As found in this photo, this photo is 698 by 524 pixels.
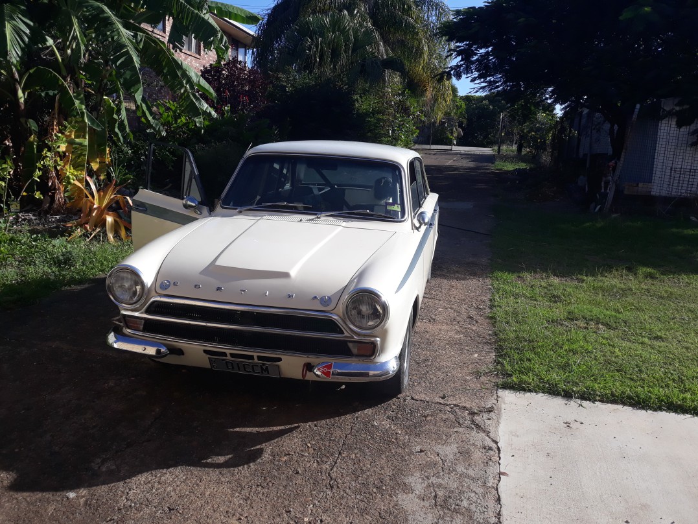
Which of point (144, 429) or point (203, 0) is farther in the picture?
point (203, 0)

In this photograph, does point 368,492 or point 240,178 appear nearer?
point 368,492

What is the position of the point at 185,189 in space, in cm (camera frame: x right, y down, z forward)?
(-146, -65, 544)

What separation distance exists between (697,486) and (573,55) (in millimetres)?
11773

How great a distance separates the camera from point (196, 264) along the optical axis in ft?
12.7

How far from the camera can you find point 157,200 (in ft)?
17.7

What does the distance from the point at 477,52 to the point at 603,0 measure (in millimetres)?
4115

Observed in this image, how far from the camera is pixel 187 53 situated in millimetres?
17592

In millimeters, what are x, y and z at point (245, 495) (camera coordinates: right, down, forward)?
(-542, 1222, 3173)

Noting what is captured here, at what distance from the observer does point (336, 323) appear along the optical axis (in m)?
3.56

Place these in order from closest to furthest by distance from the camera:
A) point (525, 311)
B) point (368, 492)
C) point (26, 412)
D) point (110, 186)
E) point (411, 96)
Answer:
point (368, 492) → point (26, 412) → point (525, 311) → point (110, 186) → point (411, 96)

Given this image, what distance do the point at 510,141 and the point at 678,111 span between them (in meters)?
35.6

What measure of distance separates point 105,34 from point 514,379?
245 inches

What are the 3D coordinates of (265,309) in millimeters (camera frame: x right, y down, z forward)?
(-495, 282, 3592)

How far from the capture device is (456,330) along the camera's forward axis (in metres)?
5.68

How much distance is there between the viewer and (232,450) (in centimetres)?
358

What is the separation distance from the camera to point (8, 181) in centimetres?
845

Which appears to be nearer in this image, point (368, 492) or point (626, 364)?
point (368, 492)

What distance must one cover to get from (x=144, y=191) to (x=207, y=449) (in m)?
2.68

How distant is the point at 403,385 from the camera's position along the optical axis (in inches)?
164

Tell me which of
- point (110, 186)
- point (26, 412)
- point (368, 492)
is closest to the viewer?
point (368, 492)

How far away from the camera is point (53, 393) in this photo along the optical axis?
4186 mm

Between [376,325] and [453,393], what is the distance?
1183mm
